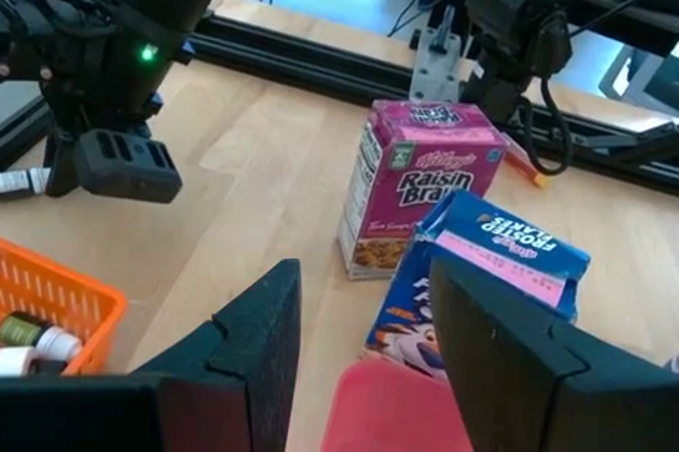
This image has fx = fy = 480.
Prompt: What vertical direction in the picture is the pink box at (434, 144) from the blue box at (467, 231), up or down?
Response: up

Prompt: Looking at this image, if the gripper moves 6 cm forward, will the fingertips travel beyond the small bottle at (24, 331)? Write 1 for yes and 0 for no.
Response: 0

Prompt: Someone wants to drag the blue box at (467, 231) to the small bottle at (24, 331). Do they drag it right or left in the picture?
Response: left

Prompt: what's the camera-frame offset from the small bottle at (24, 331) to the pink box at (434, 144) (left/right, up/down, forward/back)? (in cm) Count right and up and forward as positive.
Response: [+21.5, +9.8, +1.5]

